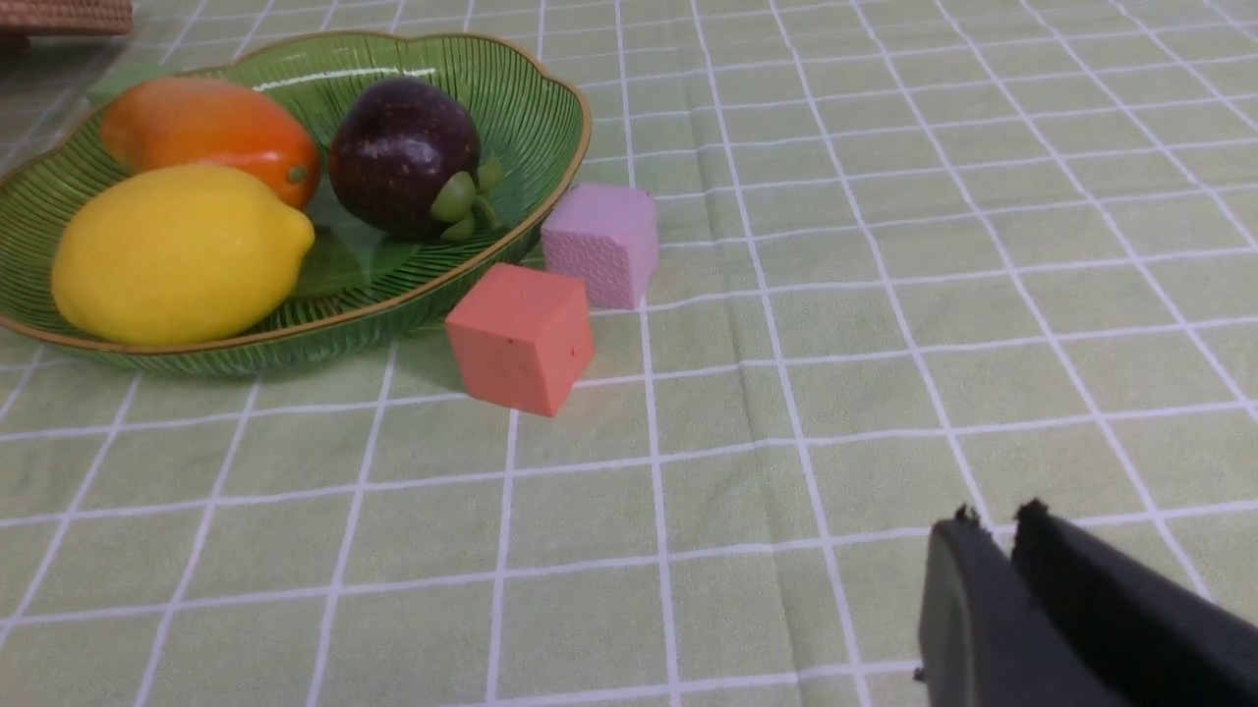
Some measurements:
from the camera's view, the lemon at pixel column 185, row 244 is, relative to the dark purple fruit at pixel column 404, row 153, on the left.
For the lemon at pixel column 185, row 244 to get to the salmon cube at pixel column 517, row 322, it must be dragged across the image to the right.
